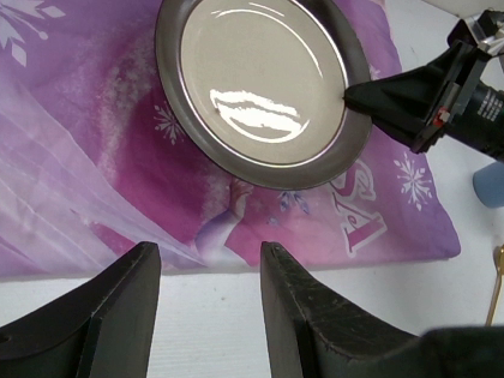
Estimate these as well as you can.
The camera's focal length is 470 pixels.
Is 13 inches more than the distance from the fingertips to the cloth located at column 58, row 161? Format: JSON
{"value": true}
